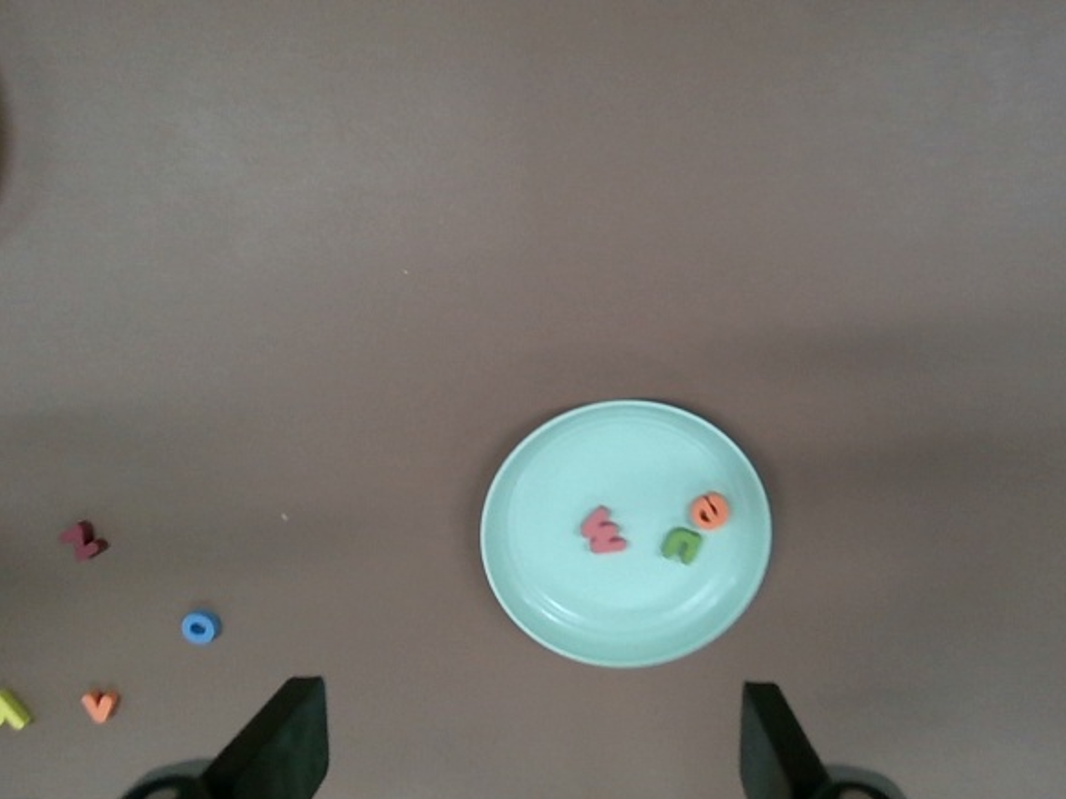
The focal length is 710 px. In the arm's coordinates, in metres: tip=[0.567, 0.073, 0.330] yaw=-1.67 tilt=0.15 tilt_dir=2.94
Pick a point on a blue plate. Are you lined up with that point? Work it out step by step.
Blue plate: at (632, 606)
Going straight down, the gripper lands at: (572, 410)
Gap right in the image ≈ 0.042 m
Gap up in the image ≈ -0.155 m
Image right, in the arm's axes = (cos(yaw), sin(yaw)) = (cos(-1.67), sin(-1.67)) = (-0.099, -0.995)
Image up, in the arm's axes = (-sin(yaw), cos(yaw)) = (0.995, -0.099)
Move = gap right * image right + gap up * image up = 0.042 * (-0.099, -0.995) + (-0.155) * (0.995, -0.099) = (-0.158, -0.026) m
Target = tip + move = (0.567, 0.073) + (-0.158, -0.026) = (0.409, 0.047) m
Length of the move = sqrt((-0.158)^2 + (-0.026)^2) = 0.160 m
Lined up (within 0.02 m)? 0.160 >= 0.02, so no
